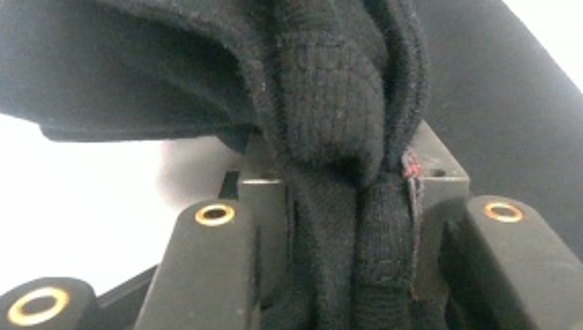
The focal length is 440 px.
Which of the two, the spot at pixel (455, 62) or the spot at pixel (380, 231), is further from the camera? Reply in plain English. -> Between the spot at pixel (455, 62) and the spot at pixel (380, 231), the more distant from the lens is the spot at pixel (455, 62).
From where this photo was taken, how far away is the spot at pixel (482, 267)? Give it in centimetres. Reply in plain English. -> The distance from the camera to the spot at pixel (482, 267) is 6.9 cm.
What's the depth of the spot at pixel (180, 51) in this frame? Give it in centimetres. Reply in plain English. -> The camera's distance to the spot at pixel (180, 51) comes out to 9.9 cm.
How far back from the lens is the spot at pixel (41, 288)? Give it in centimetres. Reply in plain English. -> In this image, the depth of the spot at pixel (41, 288) is roughly 6.6 cm.
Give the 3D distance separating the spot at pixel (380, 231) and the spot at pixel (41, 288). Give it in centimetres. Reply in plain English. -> Straight-line distance, the spot at pixel (380, 231) to the spot at pixel (41, 288): 5.7 cm.
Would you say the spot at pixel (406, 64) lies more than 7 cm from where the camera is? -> Yes
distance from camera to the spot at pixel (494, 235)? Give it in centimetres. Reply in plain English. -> The spot at pixel (494, 235) has a depth from the camera of 7.1 cm.
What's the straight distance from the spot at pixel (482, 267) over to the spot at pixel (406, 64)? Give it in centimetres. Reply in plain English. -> The spot at pixel (482, 267) and the spot at pixel (406, 64) sit about 4.2 cm from each other.
